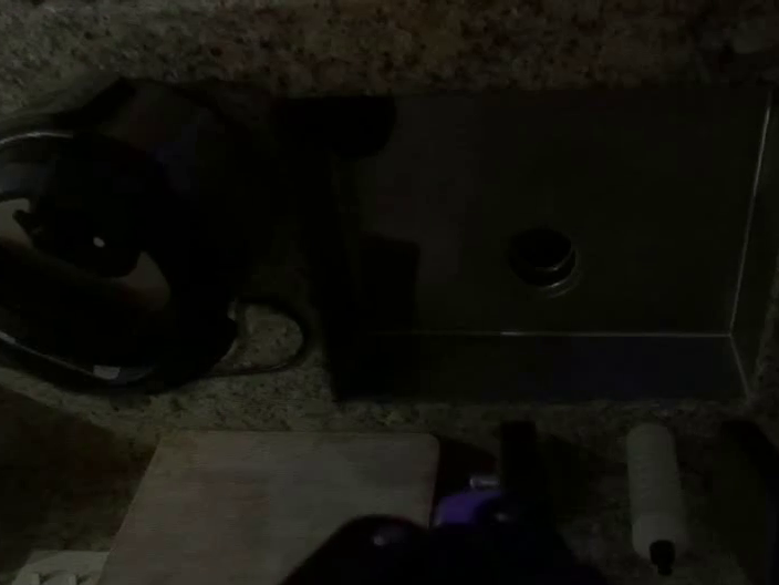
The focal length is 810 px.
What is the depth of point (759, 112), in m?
0.887
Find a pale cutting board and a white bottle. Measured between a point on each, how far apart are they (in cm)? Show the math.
Pale cutting board: pixel (250, 521), depth ~ 99.5 cm
White bottle: pixel (654, 489), depth ~ 94.4 cm
Gap across the image ~ 48.7 cm
Depth gap = 99.5 - 94.4 = 5.1 cm
Straight-line distance = sqrt(gap across the image**2 + depth gap**2) = sqrt(48.7**2 + 5.1**2) = 49.0 cm
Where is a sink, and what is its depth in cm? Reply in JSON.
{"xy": [549, 366], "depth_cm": 108.6}
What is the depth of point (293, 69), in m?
0.773
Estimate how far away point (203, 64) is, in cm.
77.6
